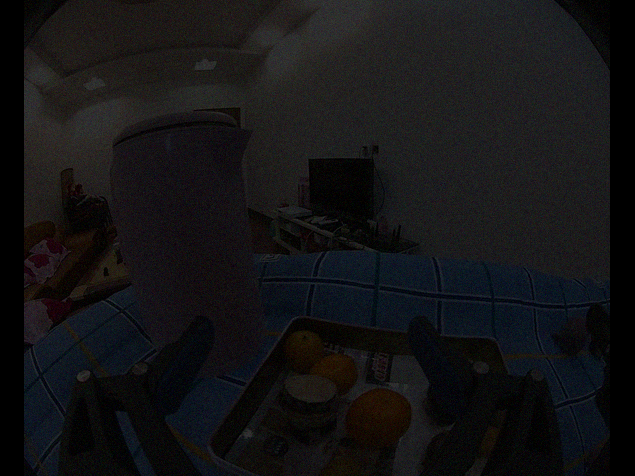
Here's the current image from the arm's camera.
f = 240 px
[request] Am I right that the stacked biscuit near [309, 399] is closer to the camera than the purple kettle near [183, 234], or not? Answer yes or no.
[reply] yes
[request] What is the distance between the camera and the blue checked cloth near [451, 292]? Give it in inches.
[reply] 9.6 inches
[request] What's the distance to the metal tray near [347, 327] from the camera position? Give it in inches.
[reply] 7.8 inches
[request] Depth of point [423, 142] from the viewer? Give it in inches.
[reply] 51.6 inches
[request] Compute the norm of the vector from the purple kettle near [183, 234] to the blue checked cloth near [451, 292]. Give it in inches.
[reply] 11.2 inches
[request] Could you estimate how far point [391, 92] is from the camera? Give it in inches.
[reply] 54.8 inches
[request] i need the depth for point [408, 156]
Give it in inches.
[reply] 56.3 inches
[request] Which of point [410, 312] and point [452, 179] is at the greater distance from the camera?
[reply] point [452, 179]
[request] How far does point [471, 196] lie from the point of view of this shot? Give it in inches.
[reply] 44.3 inches
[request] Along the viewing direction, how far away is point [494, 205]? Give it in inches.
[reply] 39.8 inches
